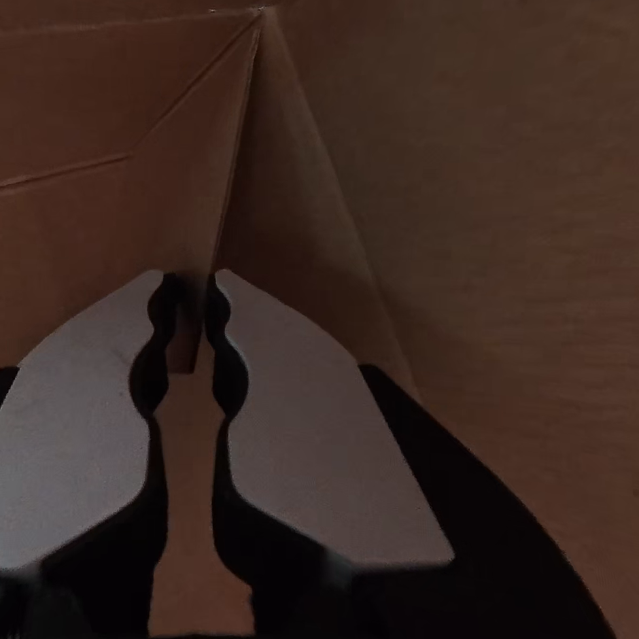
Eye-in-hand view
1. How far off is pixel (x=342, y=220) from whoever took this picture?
134 millimetres
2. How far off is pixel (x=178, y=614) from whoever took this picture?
201 millimetres
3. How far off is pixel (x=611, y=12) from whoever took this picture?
87 millimetres
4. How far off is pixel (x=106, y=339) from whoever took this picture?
96 millimetres
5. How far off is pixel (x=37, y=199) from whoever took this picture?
167 millimetres
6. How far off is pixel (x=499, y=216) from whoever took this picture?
109 millimetres
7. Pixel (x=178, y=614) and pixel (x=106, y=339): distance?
154 millimetres
